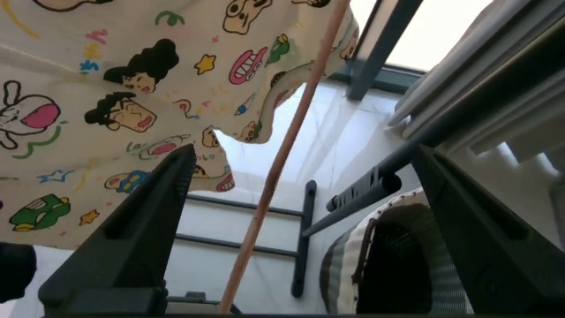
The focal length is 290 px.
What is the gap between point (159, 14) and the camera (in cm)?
21.4

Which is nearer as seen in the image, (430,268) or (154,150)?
(154,150)

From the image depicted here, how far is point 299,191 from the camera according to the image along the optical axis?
1053 mm

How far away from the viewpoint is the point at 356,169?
108.0cm

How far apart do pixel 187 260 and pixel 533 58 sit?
3.461 feet

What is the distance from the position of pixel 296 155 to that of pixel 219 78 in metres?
0.78

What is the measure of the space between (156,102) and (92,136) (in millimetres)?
66

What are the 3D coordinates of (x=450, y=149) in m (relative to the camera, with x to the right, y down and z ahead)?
(0.662, -0.040, 1.110)

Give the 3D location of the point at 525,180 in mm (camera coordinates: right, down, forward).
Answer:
(950, 80, 1094)

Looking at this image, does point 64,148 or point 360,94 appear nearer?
point 64,148

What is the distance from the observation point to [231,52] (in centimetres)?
29.8

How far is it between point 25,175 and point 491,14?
38.47 inches

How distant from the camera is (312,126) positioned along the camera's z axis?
110.0 centimetres

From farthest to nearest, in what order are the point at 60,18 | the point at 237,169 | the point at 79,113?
1. the point at 237,169
2. the point at 79,113
3. the point at 60,18

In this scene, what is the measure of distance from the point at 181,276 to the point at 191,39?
3.106 ft

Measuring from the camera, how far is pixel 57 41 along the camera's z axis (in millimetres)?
183

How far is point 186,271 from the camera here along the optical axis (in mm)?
1002

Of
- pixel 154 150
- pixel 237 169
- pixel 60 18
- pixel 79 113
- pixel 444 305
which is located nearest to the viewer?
pixel 60 18

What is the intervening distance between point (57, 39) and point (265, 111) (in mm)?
293

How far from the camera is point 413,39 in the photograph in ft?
3.38

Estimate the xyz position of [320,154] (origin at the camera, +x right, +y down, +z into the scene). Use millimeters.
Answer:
(146, -22, 1081)

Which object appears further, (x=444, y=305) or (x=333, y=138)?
(x=333, y=138)

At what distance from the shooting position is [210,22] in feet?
0.83
